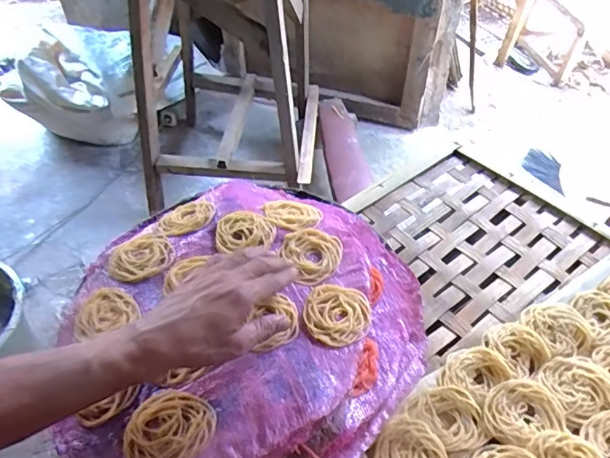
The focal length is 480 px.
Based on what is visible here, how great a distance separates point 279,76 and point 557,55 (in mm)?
1923

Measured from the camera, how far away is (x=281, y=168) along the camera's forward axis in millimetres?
1432

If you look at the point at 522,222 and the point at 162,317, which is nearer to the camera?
the point at 162,317

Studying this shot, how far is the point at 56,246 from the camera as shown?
5.282 feet

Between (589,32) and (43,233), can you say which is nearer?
(43,233)

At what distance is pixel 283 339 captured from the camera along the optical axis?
0.47 m

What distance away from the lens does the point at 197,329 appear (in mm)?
398

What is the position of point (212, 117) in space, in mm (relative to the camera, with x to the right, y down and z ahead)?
(-378, -458, 1988)

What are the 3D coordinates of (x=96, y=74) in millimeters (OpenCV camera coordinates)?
(-789, -587, 1859)

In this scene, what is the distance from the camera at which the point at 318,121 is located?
167.0 centimetres

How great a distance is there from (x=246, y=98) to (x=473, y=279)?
51.59 inches

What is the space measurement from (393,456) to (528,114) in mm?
1918

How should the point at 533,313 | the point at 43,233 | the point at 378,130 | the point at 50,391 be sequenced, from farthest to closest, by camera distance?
1. the point at 378,130
2. the point at 43,233
3. the point at 533,313
4. the point at 50,391

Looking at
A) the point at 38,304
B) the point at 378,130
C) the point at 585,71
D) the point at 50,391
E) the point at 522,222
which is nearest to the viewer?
the point at 50,391

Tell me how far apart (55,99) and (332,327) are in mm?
1853

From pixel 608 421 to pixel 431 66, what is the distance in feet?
4.67

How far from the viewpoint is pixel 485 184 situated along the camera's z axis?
2.295 ft

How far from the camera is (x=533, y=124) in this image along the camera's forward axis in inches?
76.71

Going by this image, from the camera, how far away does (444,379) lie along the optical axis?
46.8 cm

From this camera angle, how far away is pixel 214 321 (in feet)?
1.32

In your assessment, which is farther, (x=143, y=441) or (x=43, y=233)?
(x=43, y=233)

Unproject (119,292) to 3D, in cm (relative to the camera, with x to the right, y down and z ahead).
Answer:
(-19.9, 6.8, 52.3)

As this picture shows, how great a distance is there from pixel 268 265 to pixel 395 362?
0.16m
